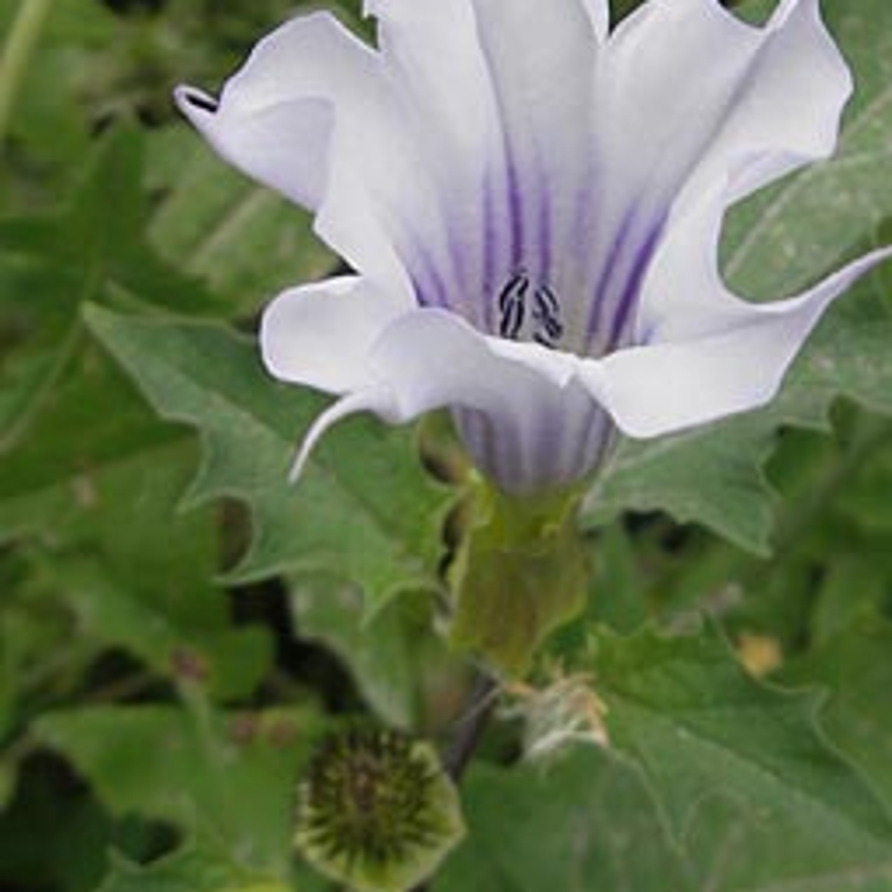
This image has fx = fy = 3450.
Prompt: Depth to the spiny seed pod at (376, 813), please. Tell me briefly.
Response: Roughly 33.7 centimeters.

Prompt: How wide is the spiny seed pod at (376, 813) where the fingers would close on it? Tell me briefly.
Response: About 1.6 centimeters across.

